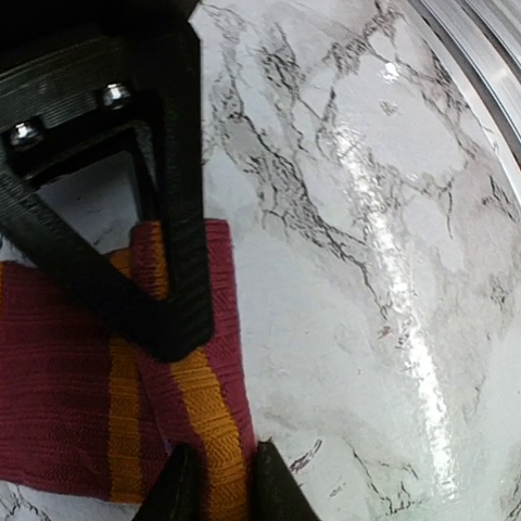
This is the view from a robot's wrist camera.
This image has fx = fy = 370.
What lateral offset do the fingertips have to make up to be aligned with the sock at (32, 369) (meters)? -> 0.067 m to the left
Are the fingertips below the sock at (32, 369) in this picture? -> yes
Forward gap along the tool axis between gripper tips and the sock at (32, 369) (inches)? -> around 0.9 in
